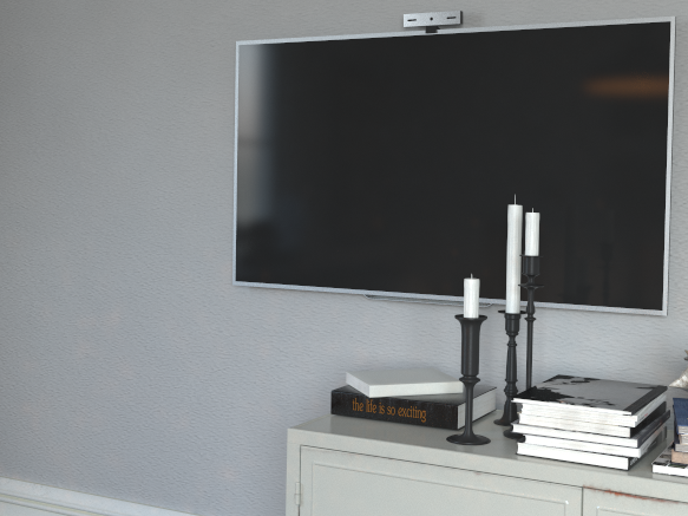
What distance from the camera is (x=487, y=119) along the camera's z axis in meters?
2.29

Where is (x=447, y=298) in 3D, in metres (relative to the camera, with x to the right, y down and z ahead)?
(0.23, 0.09, 2.35)

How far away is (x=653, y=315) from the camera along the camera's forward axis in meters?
2.18

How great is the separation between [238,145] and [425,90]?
1.70 ft

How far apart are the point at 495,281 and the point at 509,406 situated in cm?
33

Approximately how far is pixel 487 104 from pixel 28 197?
1412mm

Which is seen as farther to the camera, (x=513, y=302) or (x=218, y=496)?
(x=218, y=496)

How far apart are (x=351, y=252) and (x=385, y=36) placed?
51 cm

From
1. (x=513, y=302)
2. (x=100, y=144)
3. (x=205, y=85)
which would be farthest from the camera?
(x=100, y=144)

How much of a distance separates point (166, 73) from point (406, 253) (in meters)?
0.84

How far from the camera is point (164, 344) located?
2789 millimetres

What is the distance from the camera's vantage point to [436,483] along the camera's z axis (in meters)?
1.86

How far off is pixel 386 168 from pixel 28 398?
1323 millimetres

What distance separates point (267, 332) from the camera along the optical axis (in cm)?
263

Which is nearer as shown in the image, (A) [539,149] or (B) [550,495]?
(B) [550,495]

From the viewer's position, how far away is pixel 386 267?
7.95 feet

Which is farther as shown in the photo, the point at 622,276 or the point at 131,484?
the point at 131,484

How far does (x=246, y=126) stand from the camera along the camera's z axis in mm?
2585

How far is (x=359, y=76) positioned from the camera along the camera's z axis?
243 centimetres

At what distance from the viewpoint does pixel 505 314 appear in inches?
81.4

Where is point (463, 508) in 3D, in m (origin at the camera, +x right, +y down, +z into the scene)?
(0.21, 0.44, 1.84)

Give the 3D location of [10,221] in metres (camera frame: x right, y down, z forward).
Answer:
(-0.96, -0.11, 3.03)

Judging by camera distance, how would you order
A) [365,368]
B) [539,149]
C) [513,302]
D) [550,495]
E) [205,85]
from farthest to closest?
[205,85] > [365,368] > [539,149] > [513,302] > [550,495]
